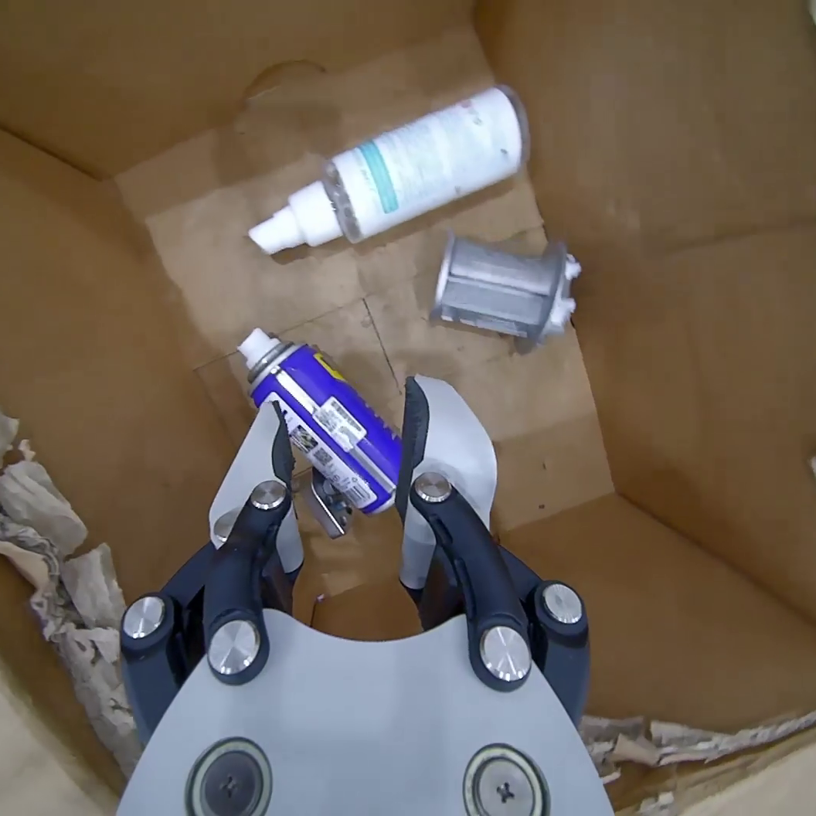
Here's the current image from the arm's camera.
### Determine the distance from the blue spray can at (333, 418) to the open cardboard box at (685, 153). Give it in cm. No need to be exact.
17 centimeters

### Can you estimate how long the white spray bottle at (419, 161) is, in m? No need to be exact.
0.14 meters

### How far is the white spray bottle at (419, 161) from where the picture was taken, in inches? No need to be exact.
7 inches

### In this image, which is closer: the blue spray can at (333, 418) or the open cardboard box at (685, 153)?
the open cardboard box

